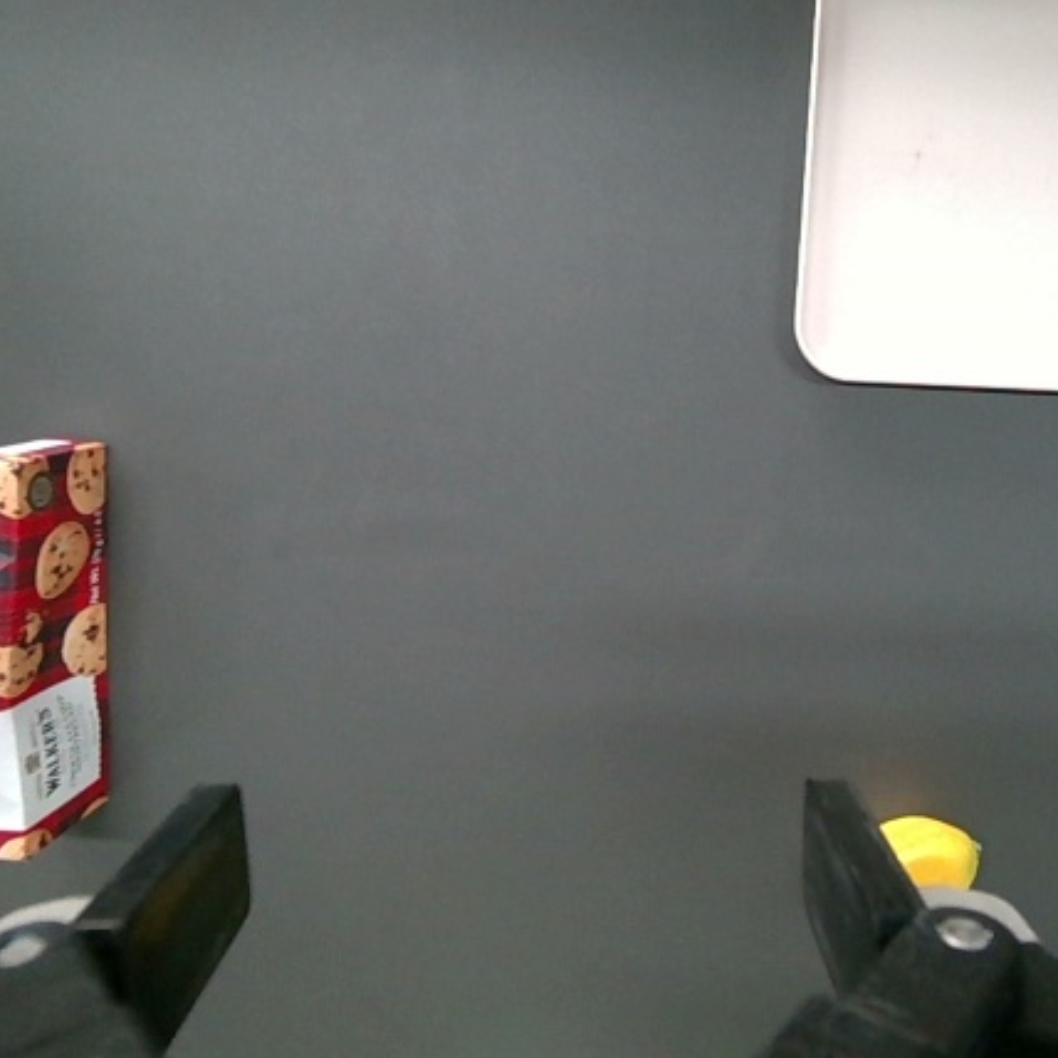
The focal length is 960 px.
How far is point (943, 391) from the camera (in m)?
0.563
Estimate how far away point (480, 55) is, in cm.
55.0
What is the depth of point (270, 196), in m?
0.561
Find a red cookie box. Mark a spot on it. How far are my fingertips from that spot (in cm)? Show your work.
Where the fingertips would meet: at (516, 784), depth ≈ 16.3 cm
Red cookie box: at (28, 503), depth ≈ 51.6 cm
Ahead = object depth - fingertip depth = 51.6 - 16.3 = 35.3 cm
Right of the fingertips ≈ -29.1 cm
Down from the fingertips ≈ -3.9 cm
Total distance = sqrt(ahead^2 + right^2 + down^2) = sqrt(35.3^2 + (-29.1)^2 + (-3.9)^2) = 45.9 cm
